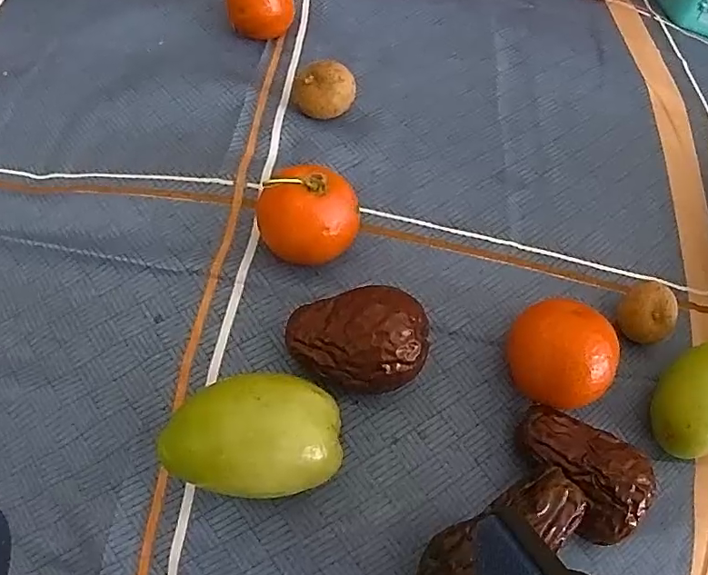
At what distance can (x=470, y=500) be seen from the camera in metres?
0.17

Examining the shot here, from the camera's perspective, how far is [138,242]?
0.20m

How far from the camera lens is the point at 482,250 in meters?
0.22

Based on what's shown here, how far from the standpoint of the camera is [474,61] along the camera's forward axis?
0.27m

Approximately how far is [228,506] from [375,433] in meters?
0.05

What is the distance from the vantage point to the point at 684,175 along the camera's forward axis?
0.25 metres

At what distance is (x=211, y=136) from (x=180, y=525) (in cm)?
15.7

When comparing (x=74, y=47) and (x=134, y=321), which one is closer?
(x=134, y=321)

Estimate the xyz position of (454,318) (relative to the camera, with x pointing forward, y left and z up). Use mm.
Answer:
(201, -37, -11)

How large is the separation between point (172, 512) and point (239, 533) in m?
0.02

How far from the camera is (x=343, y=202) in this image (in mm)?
190

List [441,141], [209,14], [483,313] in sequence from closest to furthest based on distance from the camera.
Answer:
[483,313], [441,141], [209,14]

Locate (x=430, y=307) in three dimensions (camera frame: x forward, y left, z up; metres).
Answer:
(0.202, -0.028, -0.007)

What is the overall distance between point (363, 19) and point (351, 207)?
0.458 ft

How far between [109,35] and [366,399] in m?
0.23

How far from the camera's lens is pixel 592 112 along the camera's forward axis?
0.26 metres

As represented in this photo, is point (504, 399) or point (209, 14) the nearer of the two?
point (504, 399)

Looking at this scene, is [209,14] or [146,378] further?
[209,14]

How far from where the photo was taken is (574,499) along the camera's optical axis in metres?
0.15

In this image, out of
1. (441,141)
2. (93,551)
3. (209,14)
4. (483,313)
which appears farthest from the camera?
(209,14)

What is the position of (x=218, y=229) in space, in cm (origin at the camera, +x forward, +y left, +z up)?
(20.7, 5.1, 2.2)

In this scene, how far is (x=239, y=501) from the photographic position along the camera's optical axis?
6.44 inches
